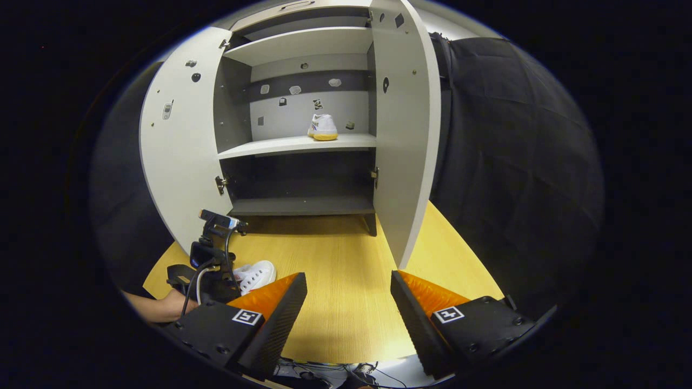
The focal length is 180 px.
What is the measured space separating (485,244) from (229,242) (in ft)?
3.89

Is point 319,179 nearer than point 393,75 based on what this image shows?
No

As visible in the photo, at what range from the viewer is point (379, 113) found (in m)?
0.34

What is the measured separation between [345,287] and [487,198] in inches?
32.41

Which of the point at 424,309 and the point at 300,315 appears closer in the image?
the point at 424,309

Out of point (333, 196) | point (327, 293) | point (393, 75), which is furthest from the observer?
point (333, 196)

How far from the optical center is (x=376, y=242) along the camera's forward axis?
0.52 metres

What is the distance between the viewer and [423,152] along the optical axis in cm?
17.8

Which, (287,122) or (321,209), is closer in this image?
(321,209)

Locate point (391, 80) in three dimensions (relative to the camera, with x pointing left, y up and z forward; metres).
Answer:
(-0.079, 0.239, 0.225)

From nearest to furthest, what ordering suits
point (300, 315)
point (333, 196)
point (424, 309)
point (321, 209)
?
point (424, 309) < point (300, 315) < point (321, 209) < point (333, 196)

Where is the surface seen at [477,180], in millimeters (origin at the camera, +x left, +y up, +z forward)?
(-699, 116, 721)

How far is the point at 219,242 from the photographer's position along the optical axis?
1.575 feet

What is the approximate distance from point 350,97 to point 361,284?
71.9cm

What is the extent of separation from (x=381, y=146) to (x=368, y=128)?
0.33 m

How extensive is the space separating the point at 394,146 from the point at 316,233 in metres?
0.42

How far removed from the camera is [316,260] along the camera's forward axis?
0.45 m

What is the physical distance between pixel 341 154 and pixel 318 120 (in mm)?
309

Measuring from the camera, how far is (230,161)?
1.527 ft

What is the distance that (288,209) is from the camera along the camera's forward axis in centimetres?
47.9

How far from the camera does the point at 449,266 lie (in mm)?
402

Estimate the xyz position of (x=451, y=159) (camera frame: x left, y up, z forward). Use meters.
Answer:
(-0.638, 0.275, 0.884)

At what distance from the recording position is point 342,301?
1.079ft
